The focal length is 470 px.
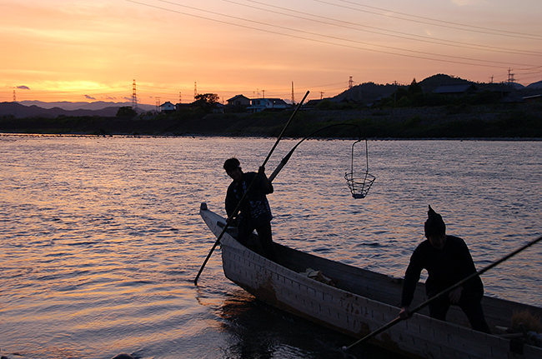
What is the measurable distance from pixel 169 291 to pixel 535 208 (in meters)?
12.3

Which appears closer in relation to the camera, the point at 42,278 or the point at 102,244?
the point at 42,278

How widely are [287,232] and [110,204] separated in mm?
6966

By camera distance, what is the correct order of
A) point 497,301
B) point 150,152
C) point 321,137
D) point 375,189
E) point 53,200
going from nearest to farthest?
point 497,301
point 53,200
point 375,189
point 150,152
point 321,137

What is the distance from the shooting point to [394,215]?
14078mm

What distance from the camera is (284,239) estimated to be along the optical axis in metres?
11.2

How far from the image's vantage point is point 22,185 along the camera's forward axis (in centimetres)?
1975

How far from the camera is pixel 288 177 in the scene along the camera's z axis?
24.2 meters

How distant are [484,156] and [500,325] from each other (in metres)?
33.4

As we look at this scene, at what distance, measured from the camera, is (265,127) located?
79.0 meters

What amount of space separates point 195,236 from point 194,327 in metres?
5.11

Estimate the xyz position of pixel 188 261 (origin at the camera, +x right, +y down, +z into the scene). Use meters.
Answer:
(-1.65, 1.63, 9.28)

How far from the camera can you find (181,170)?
91.2 feet

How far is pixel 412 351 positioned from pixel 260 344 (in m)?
1.93

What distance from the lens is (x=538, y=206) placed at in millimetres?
14984

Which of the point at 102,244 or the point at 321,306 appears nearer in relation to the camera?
the point at 321,306

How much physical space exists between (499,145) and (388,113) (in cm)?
2221

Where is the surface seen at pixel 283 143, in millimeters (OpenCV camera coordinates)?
(1640, -4551, 59094)

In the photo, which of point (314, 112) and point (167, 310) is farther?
point (314, 112)

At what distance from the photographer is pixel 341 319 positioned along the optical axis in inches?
214

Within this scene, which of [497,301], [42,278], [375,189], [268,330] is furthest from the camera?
[375,189]

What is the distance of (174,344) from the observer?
5840mm

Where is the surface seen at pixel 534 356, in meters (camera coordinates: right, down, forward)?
(2.17, 1.46, 3.84)
